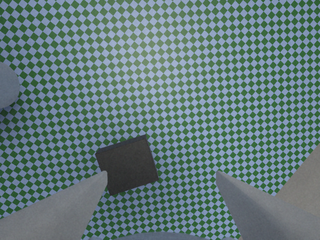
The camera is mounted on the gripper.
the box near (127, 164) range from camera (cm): 24.0
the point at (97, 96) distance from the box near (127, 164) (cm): 10.3
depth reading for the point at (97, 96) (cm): 25.2
